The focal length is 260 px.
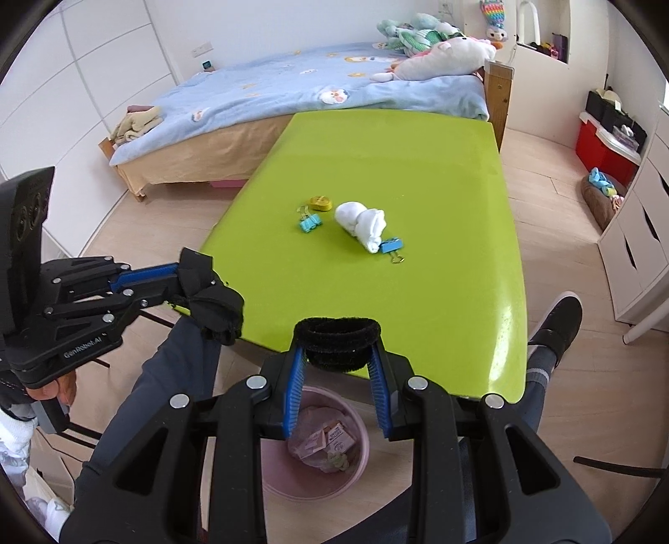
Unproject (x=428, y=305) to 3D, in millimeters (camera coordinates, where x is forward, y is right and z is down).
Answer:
(253, 98, 35)

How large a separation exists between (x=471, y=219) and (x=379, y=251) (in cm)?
14.1

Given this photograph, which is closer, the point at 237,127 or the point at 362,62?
the point at 237,127

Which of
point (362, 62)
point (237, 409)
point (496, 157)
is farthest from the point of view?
point (362, 62)

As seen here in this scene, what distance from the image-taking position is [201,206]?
112.8 centimetres

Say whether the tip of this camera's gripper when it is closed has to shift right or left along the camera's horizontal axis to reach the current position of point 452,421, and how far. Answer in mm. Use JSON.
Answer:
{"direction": "right", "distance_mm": 33}

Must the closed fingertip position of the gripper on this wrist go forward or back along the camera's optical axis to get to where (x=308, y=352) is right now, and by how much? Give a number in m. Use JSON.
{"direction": "back", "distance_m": 0.024}

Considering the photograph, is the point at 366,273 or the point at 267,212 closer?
the point at 366,273

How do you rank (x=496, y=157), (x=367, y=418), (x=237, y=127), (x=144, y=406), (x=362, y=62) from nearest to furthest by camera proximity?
(x=144, y=406), (x=496, y=157), (x=367, y=418), (x=237, y=127), (x=362, y=62)

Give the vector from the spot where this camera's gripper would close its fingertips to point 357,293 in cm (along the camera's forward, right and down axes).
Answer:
(14.6, 2.4, -1.3)

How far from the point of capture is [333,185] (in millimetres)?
386

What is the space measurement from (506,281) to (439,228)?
0.110 m

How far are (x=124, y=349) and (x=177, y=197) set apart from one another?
899 mm

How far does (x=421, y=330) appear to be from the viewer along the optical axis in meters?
0.239

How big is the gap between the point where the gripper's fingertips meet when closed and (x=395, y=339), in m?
0.128

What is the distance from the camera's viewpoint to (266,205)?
1.267 feet

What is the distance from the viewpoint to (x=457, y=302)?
0.816ft

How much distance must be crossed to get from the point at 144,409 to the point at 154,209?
141.7 cm

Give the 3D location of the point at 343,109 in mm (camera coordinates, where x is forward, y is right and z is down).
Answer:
(568, 23, -415)

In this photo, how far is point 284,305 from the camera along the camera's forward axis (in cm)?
28.1

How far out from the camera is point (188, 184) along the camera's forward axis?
1296mm

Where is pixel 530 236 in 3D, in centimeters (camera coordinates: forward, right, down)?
(71.6, 70.0, -12.4)

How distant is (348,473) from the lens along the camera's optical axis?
39.0 cm

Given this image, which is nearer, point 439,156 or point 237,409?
point 237,409

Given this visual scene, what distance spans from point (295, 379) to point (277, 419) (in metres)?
0.019

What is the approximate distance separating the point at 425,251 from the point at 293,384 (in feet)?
0.828

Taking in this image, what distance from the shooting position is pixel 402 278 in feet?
0.906
